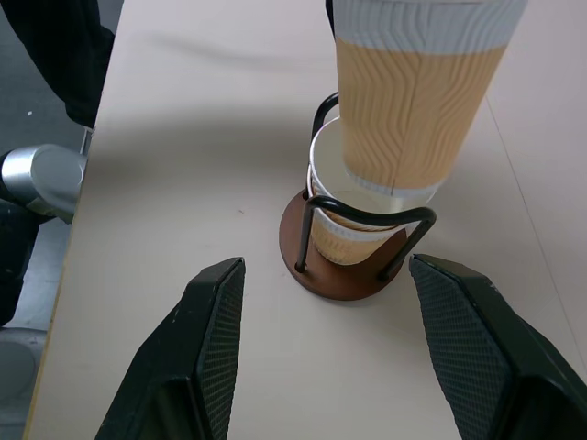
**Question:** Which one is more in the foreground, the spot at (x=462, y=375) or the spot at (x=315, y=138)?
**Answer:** The spot at (x=462, y=375), by the look of it.

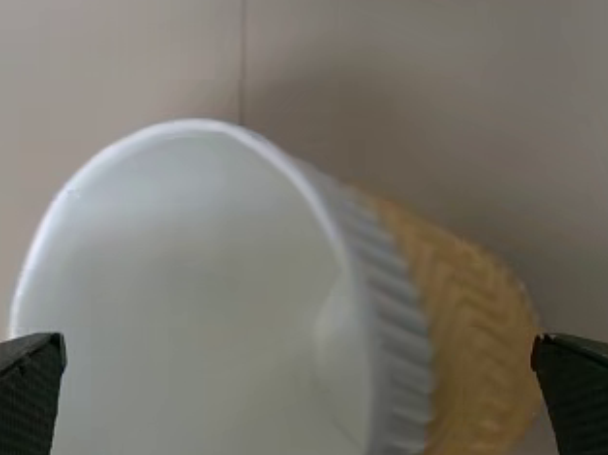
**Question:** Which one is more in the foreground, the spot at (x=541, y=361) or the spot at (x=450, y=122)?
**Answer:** The spot at (x=541, y=361), by the look of it.

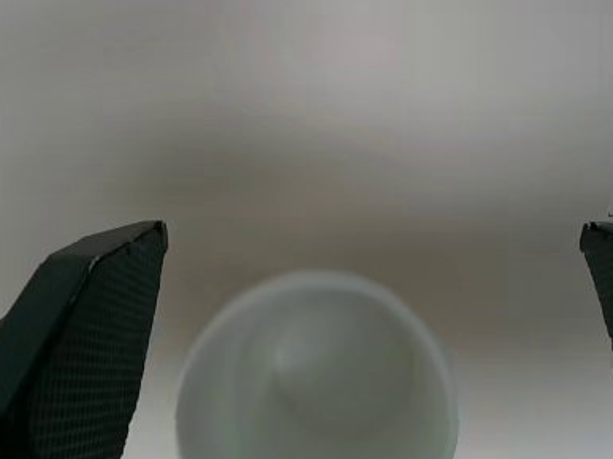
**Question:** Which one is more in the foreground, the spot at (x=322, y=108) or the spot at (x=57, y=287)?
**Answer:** The spot at (x=57, y=287), by the look of it.

